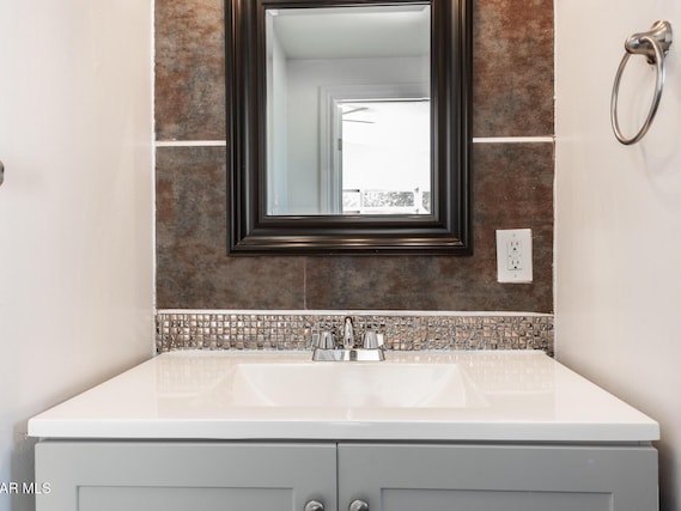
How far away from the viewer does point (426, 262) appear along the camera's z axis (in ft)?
4.06

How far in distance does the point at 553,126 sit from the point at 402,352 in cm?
62

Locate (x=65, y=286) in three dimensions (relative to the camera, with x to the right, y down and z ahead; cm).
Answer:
(-47, 5, 92)

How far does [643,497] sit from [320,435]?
0.43 metres

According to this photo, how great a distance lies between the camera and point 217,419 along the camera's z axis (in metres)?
0.74

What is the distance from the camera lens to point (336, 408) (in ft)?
2.58

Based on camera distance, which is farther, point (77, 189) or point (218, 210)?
point (218, 210)

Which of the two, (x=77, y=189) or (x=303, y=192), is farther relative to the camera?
(x=303, y=192)

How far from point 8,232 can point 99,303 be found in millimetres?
283

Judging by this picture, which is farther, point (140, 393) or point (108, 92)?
point (108, 92)

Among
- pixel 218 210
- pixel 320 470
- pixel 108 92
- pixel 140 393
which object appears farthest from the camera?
pixel 218 210

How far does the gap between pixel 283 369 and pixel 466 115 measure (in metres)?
0.70

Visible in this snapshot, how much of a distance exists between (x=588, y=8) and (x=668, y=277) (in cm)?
58

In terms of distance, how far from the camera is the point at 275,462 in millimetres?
732

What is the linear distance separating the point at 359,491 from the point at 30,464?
1.67ft

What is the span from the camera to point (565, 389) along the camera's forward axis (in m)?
0.88

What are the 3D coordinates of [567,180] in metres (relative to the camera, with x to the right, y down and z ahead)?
(0.49, -0.16, 1.14)

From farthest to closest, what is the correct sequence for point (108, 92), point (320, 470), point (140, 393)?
point (108, 92), point (140, 393), point (320, 470)

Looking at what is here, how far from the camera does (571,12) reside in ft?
3.64

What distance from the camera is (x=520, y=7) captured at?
121 centimetres

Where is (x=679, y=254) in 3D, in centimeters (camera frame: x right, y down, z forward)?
(45, 0, 70)

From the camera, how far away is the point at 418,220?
123 centimetres

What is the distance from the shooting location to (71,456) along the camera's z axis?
746 millimetres
